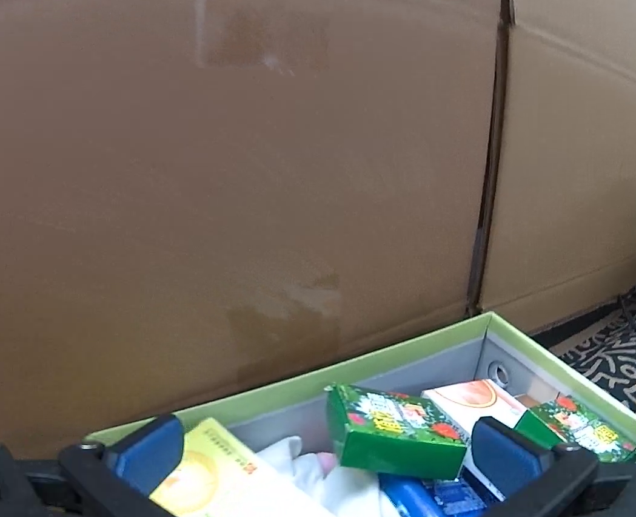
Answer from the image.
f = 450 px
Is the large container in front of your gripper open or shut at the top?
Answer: It is open at the top.
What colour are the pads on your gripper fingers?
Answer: Dark blue
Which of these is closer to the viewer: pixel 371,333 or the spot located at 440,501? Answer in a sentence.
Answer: Checking pixel 371,333 against the spot located at 440,501, the one with less depth is the spot located at 440,501.
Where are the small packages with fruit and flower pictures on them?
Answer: They are inside the larger box in front of you.
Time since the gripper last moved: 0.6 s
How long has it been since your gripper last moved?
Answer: 0.6 s
